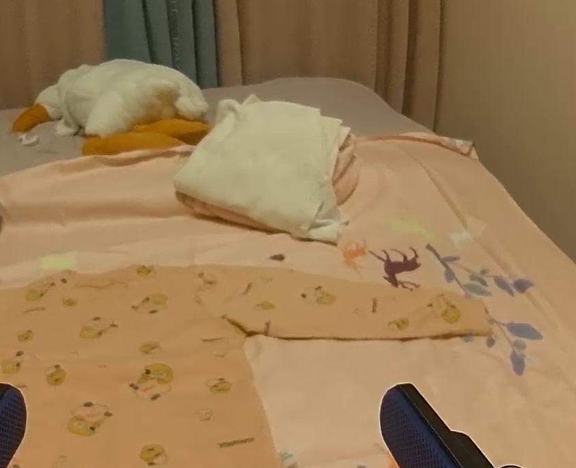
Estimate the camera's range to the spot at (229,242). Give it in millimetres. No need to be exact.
645

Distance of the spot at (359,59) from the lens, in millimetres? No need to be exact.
1454

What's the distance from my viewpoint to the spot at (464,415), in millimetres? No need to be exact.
379

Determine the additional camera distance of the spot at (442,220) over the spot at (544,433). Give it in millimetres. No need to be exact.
362

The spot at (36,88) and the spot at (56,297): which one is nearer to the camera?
spot at (56,297)

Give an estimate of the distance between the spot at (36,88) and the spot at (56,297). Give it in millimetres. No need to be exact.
1052

